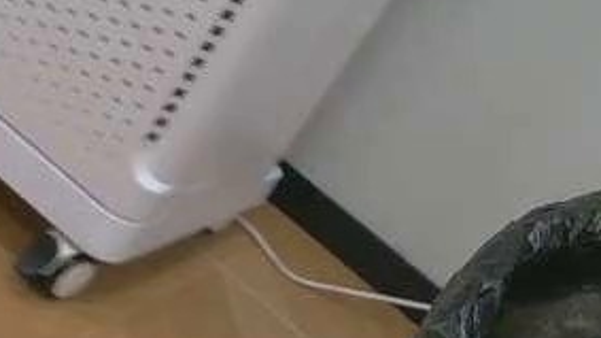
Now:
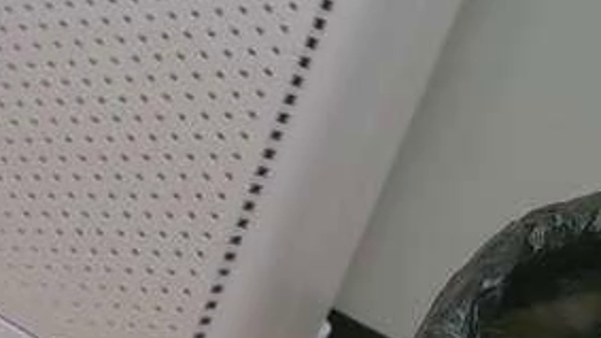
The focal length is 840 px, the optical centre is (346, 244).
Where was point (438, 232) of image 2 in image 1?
[404, 108]
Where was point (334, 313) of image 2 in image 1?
[284, 163]
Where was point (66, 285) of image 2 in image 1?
[27, 59]
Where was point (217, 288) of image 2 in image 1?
[178, 90]
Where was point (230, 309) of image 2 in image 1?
[186, 114]
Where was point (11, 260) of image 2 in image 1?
out of view
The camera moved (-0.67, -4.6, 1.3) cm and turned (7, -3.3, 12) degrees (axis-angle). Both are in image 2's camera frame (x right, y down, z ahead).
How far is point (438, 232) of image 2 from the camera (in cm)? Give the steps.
Match in image 1: (404, 108)
Lens distortion: small
Corrected for the turn = (404, 108) rotated by (-7, 3.3, -12) degrees = (433, 197)
Parallax in y = 197 − 232 = -35 px
Pixels from centre = 197 − 244 = -47 px
Depth = (focal length × move down − pixels from centre × move ahead) / parallax = (840 × (-4.6) − (-47) × 1.3) / (-35) = (-3864 − (-61.1)) / (-35) = -3802.9 / (-35) = 108.7 cm
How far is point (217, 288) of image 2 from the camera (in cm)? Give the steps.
Match in image 1: (178, 90)
Lens distortion: small
Corrected for the turn = (178, 90) rotated by (-7, 3.3, -12) degrees = (212, 227)
Parallax in y = 227 − 288 = -61 px
Pixels from centre = 227 − 244 = -17 px
Depth = (focal length × move down − pixels from centre × move ahead) / parallax = (840 × (-4.6) − (-17) × 1.3) / (-61) = (-3864 − (-22.1)) / (-61) = -3841.9 / (-61) = 63.0 cm
